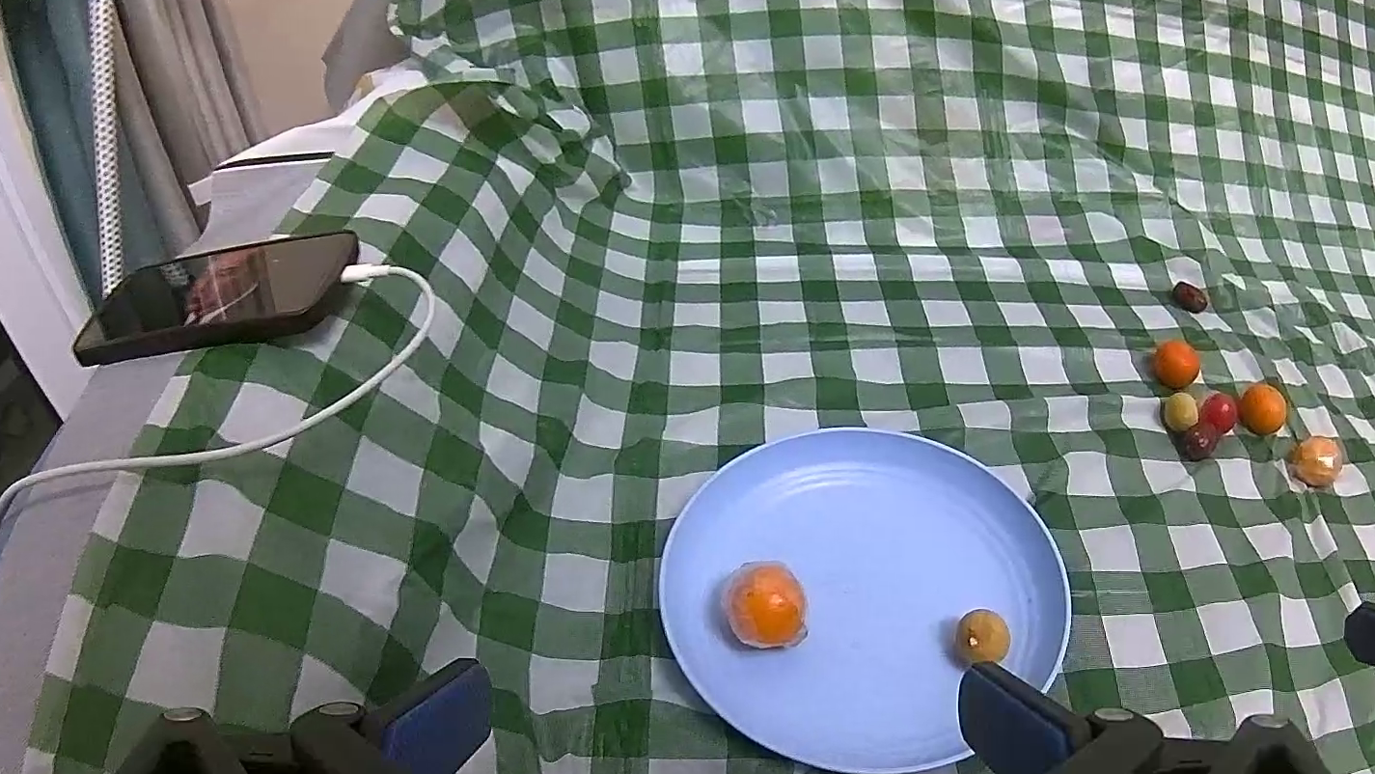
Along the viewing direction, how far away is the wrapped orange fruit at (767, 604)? About 312mm.
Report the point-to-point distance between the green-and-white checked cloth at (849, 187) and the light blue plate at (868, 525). About 345mm.
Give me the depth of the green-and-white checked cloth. About 576mm.
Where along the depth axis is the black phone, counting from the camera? About 263mm.
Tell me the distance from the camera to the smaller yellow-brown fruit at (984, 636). About 308mm.
